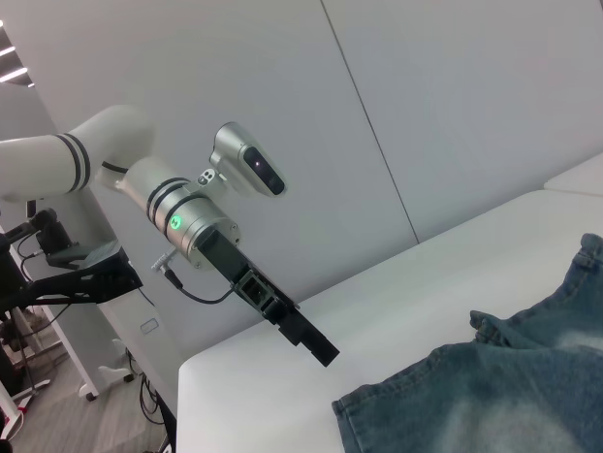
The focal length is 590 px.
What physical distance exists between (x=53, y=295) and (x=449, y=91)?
125.2 centimetres

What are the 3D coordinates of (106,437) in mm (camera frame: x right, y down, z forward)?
(-780, 845, 2368)

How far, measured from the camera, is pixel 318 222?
2.829 ft

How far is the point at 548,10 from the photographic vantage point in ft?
2.853

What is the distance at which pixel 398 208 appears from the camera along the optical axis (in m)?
0.880

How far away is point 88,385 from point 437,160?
255.9cm

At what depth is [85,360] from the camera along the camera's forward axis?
116.37 inches

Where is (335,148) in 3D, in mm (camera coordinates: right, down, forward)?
(50, -112, 849)

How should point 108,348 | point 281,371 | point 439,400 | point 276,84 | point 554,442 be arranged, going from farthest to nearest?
1. point 108,348
2. point 276,84
3. point 281,371
4. point 439,400
5. point 554,442

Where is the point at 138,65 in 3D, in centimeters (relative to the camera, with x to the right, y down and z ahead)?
(-21.5, -21.2, 78.3)

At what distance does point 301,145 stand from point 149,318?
986mm

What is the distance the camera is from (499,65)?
871mm

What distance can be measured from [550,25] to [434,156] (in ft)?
0.837

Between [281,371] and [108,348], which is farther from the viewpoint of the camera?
[108,348]

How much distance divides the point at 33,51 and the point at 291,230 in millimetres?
410

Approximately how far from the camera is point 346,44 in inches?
32.56

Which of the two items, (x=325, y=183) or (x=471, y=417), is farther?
(x=325, y=183)

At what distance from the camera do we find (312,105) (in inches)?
32.77

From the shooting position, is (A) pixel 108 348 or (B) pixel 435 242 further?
(A) pixel 108 348

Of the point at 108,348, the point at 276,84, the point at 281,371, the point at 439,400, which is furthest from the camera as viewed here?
the point at 108,348

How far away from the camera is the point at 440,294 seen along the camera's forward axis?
67.2cm

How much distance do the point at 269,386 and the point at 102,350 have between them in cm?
273.6

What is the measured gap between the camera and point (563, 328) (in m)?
0.495
